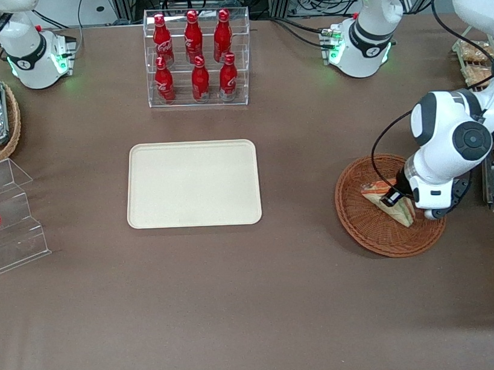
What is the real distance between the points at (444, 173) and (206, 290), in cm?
60.2
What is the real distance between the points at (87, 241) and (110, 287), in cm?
14.4
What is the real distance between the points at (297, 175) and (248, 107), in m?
0.263
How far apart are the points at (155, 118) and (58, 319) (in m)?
0.637
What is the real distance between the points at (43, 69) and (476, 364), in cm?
142.2
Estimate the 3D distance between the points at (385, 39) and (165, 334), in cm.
100.6
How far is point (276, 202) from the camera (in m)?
1.117
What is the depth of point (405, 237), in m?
1.046
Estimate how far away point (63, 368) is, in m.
0.976
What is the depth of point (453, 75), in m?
1.248
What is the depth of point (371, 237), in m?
1.044
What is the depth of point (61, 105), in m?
1.279
